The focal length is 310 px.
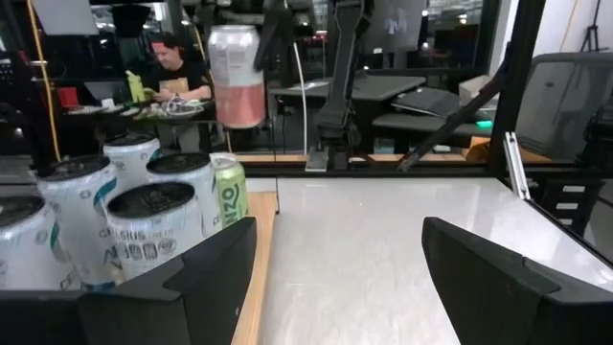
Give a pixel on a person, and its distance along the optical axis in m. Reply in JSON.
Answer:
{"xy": [177, 65], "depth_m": 2.246}

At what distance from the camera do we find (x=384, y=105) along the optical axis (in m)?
1.074

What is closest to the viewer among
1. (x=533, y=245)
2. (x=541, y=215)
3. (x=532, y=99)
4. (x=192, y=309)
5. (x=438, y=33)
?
(x=192, y=309)

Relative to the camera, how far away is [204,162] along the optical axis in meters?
0.270

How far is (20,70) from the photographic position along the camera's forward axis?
6.147 feet

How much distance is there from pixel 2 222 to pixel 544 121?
1.427 metres

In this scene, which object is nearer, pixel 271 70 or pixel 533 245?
pixel 271 70

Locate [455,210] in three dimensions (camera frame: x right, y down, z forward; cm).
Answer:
(27.6, 6.6, 58.5)

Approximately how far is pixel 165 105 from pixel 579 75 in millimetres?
2203

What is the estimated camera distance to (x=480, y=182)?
695 mm

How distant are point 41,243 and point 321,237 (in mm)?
375

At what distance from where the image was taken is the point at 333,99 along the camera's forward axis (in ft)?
2.293

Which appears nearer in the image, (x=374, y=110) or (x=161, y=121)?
(x=374, y=110)

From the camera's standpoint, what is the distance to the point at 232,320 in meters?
0.083

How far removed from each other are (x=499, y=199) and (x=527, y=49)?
0.300 m

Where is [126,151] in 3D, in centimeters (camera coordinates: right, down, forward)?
(-19.6, -2.5, 33.0)

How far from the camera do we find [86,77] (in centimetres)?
234.4

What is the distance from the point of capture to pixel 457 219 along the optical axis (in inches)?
21.87
